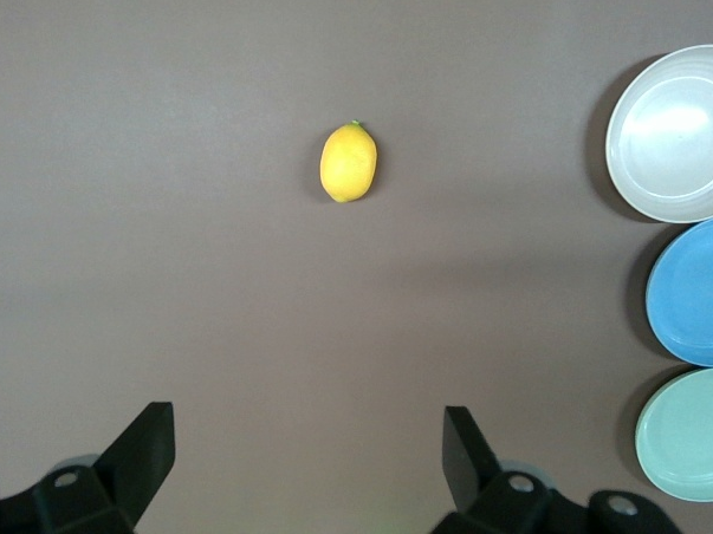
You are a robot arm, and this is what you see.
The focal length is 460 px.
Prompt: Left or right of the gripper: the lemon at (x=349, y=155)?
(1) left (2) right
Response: (2) right

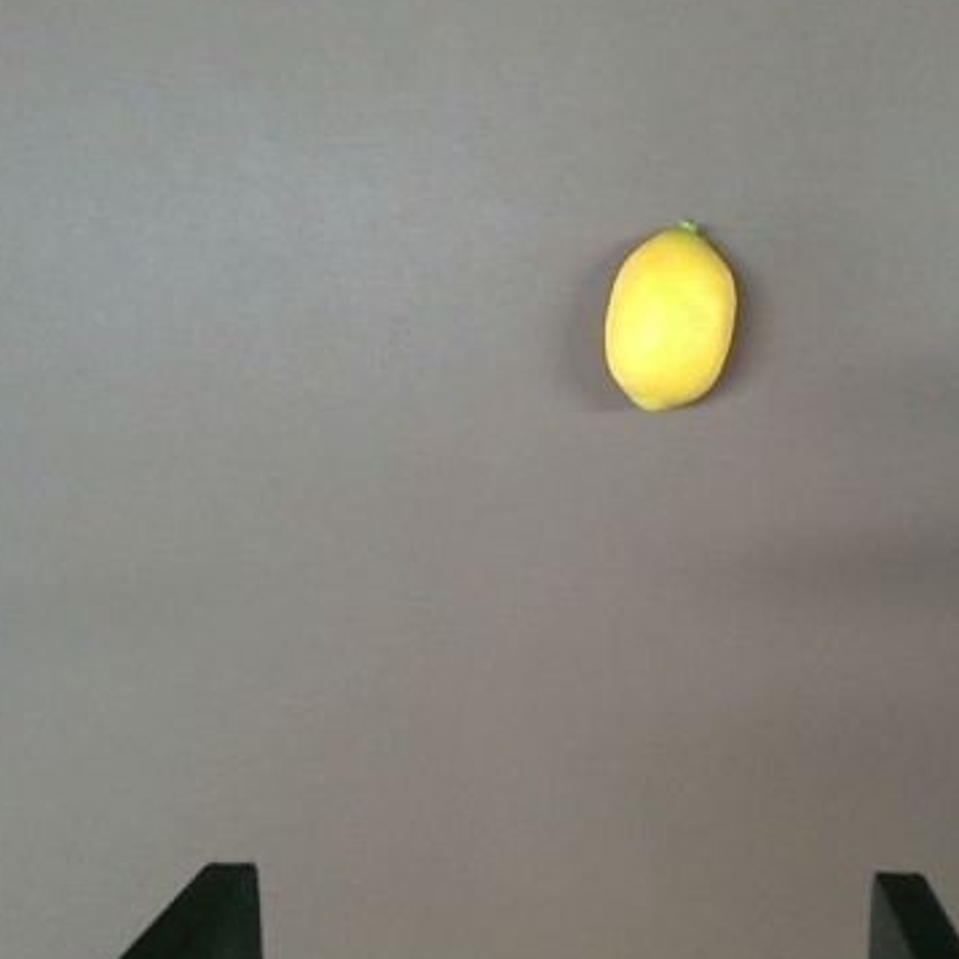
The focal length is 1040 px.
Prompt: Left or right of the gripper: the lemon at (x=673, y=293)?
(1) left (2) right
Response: (2) right

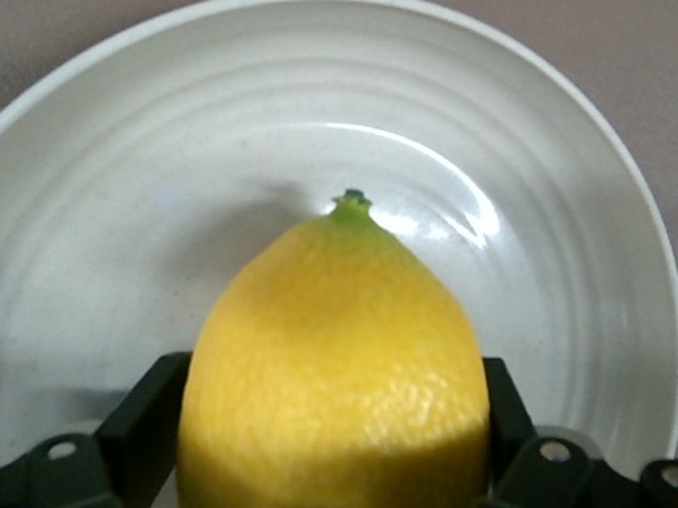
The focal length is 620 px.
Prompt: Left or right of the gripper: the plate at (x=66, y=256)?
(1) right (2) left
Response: (2) left

